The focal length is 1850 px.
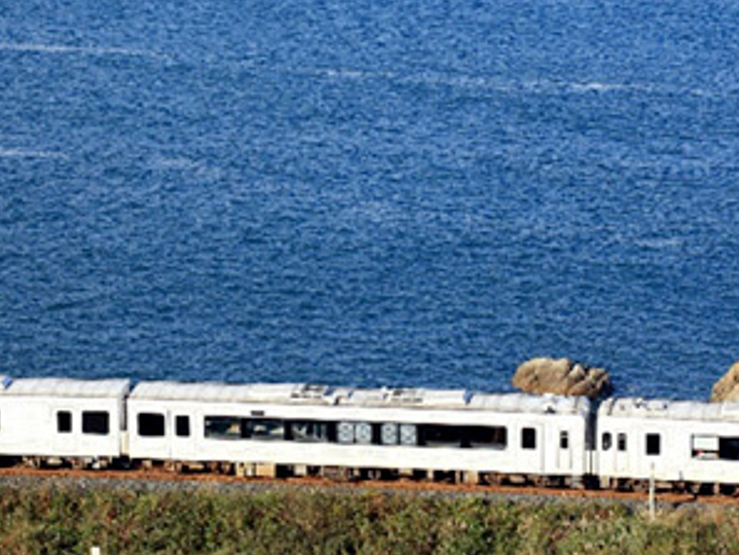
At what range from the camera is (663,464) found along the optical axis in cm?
4782

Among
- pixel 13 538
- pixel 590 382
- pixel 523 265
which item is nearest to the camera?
pixel 13 538

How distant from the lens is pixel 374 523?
46.8 m

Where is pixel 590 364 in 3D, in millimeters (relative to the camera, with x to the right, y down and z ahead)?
(8293, 3252, 69315)

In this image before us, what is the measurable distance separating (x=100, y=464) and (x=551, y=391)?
2038 cm

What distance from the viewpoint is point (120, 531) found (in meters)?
47.0

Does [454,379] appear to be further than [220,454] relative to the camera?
Yes

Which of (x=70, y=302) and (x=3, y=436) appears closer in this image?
(x=3, y=436)

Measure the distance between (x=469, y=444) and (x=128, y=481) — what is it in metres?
9.11

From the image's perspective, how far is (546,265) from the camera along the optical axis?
7831 centimetres

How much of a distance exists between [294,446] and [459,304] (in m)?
26.6

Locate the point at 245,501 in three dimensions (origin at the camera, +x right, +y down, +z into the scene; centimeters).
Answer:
(-318, 571, 4774)

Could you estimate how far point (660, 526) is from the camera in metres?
45.2

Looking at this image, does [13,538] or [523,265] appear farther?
[523,265]

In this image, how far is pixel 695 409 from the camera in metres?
48.2

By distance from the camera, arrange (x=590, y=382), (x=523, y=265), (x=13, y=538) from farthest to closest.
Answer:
(x=523, y=265), (x=590, y=382), (x=13, y=538)

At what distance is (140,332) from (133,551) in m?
26.5

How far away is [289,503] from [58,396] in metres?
7.17

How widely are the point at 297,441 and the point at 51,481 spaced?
21.7 feet

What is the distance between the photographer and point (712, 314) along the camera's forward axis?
73.5 metres

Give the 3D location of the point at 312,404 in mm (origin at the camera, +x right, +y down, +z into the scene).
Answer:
(-1494, 3311, 48662)

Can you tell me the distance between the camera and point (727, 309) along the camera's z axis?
73.9m

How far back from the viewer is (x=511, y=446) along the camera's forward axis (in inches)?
1906
